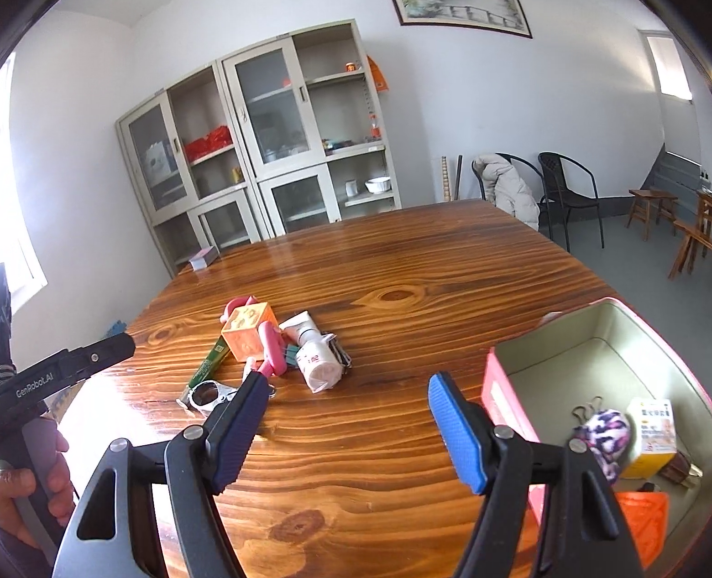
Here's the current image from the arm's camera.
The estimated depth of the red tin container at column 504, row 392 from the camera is 16.4 centimeters.
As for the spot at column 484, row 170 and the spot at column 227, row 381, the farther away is the spot at column 484, row 170.
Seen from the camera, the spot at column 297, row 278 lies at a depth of 50.4 centimeters.
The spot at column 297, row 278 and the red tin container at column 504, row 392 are 40.9 centimeters apart.
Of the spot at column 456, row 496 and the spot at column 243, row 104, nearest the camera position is the spot at column 456, row 496.
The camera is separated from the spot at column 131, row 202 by 127.4 centimeters.
